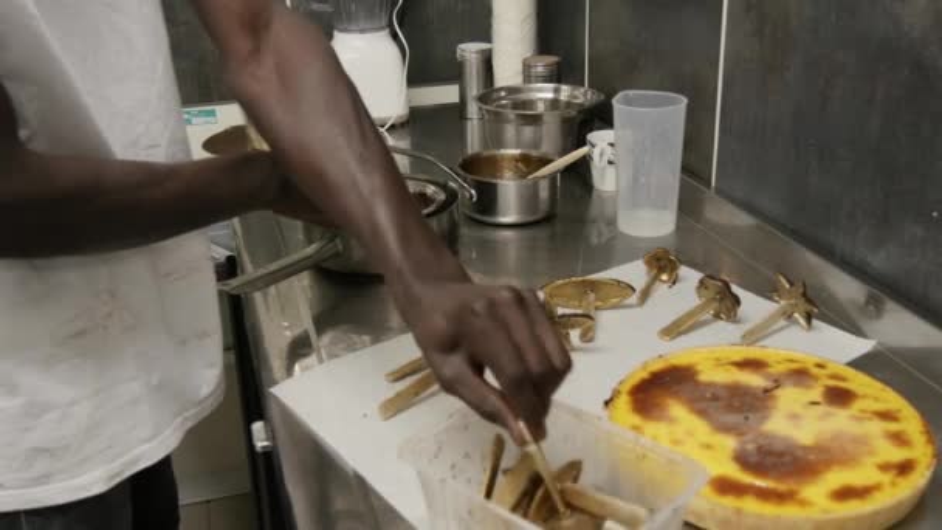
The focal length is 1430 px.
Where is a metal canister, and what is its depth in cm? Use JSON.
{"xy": [474, 76], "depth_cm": 254.0}
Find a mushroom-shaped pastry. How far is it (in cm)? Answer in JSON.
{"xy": [584, 285], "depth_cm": 187.2}
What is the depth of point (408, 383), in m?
1.693
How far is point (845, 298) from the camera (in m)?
1.802
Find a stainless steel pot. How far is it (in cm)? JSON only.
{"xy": [536, 117], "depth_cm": 221.1}
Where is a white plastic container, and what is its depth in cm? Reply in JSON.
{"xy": [648, 160], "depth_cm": 201.4}
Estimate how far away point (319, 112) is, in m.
1.515
